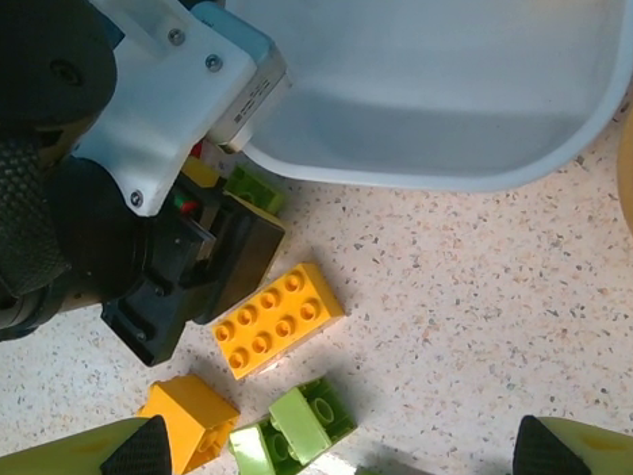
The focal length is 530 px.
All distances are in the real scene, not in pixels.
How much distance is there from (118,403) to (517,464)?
29.4 cm

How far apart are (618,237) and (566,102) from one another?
0.063 metres

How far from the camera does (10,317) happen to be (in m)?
0.161

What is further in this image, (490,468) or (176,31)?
(490,468)

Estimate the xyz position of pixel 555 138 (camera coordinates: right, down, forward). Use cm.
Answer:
(10.5, -4.3, 22.9)

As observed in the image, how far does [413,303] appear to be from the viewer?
25.7cm

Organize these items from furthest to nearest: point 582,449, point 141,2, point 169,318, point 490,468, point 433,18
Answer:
point 433,18, point 490,468, point 169,318, point 141,2, point 582,449

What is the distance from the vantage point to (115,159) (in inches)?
6.93

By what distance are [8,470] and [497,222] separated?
0.708 feet

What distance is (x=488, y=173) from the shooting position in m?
0.184

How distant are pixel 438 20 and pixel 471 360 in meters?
0.165

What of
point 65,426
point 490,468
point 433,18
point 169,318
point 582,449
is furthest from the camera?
point 65,426

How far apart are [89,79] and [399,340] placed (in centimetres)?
19.0

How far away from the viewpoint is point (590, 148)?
0.228 m

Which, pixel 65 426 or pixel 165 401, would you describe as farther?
pixel 65 426

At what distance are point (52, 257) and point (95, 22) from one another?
5.7 cm

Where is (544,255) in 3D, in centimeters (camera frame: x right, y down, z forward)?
(10.2, 0.8, 23.3)

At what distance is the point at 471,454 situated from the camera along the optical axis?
9.43 inches

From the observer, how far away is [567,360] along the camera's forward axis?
0.226m

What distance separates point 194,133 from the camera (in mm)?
169

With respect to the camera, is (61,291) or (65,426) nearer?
(61,291)

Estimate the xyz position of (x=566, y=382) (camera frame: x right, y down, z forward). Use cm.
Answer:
(10.9, 6.3, 22.5)

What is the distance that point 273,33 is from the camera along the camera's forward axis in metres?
0.259
